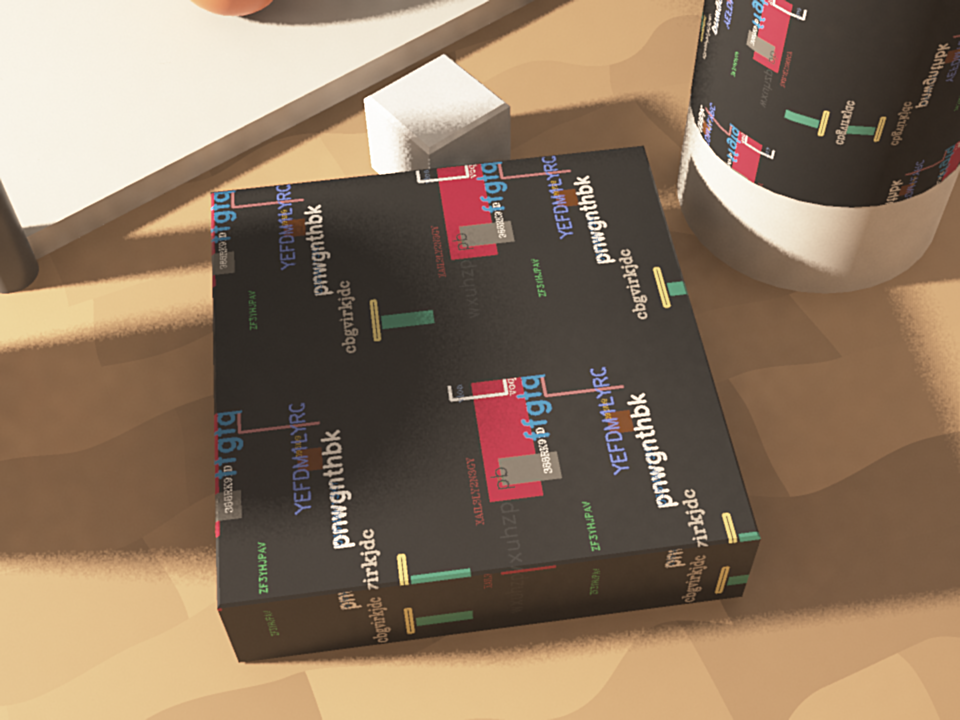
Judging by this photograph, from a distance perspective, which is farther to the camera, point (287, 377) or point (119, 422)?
point (119, 422)

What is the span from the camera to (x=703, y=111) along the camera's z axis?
399mm

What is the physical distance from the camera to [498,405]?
354 millimetres

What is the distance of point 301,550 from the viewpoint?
328 mm

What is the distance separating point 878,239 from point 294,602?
209 millimetres

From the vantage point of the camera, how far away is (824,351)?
0.405 meters

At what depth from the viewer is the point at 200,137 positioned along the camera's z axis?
450mm

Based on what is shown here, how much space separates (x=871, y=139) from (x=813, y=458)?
0.093 m

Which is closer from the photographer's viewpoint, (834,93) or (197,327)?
(834,93)

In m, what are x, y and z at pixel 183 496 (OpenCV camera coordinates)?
(-0.086, 0.040, 0.378)

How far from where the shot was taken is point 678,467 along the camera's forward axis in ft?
1.119

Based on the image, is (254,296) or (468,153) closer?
(254,296)

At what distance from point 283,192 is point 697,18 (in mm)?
192

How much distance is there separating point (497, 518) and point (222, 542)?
0.229 ft

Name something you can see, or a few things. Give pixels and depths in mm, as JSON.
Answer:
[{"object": "cube", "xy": [436, 121], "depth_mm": 420}]

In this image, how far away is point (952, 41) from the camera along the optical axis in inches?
13.35

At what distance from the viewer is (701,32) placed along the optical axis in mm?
391

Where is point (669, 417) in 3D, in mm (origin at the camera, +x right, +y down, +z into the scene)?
(51, 15, 350)
